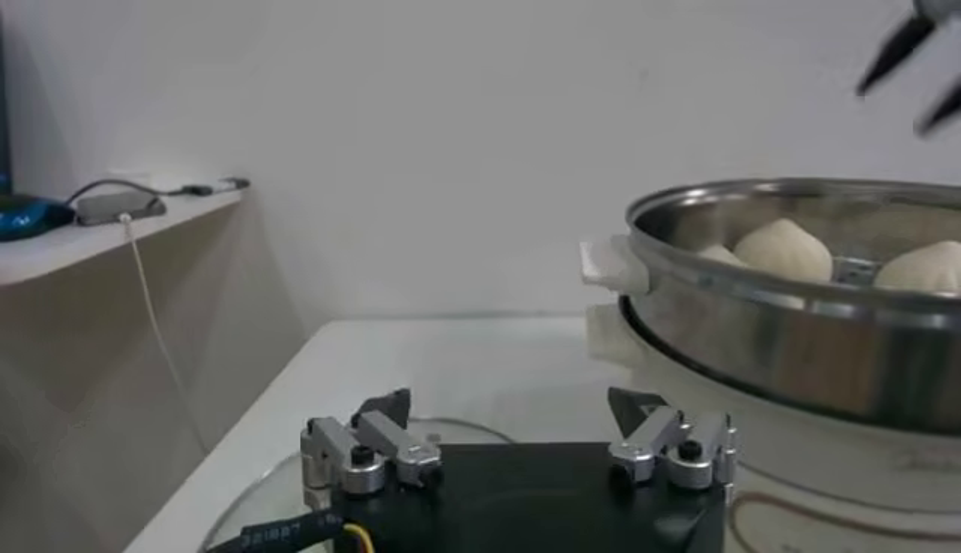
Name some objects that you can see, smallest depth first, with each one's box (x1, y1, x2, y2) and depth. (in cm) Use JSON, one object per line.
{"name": "metal steamer pot", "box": [611, 179, 961, 436], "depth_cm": 23.8}
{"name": "white steamed bun", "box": [874, 240, 961, 295], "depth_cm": 33.1}
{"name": "white steamed bun", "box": [698, 245, 746, 267], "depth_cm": 38.9}
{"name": "white steamed bun", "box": [734, 218, 833, 283], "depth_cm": 39.6}

